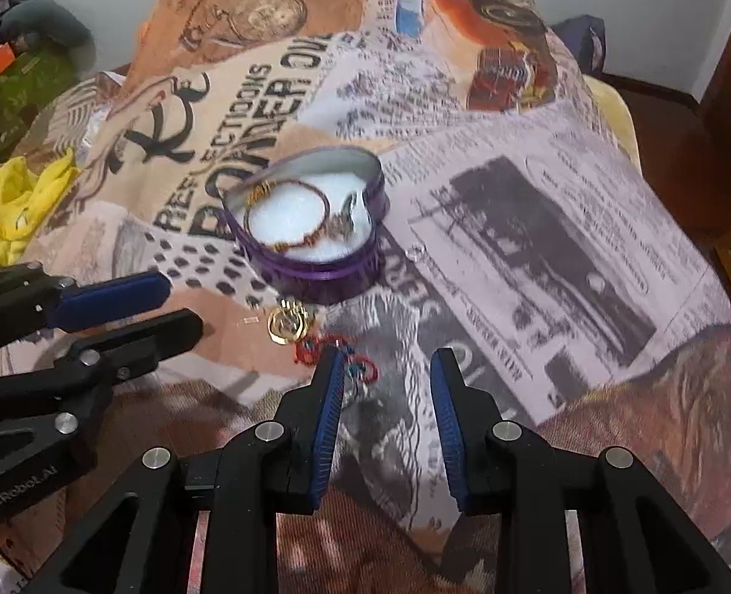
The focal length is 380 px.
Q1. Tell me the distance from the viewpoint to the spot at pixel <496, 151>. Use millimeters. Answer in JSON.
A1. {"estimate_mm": 257}

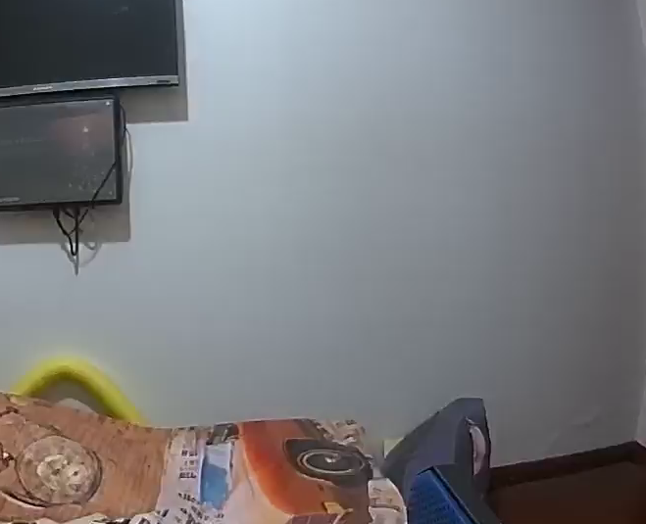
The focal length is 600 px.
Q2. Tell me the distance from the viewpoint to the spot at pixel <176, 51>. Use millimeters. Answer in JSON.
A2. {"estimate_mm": 1507}

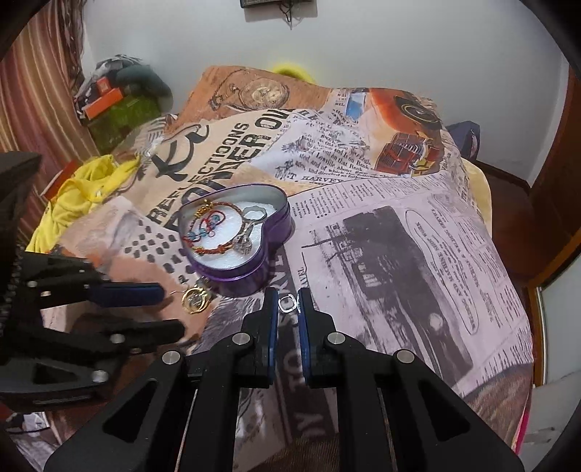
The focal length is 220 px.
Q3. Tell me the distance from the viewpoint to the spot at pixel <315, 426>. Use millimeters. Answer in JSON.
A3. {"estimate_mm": 92}

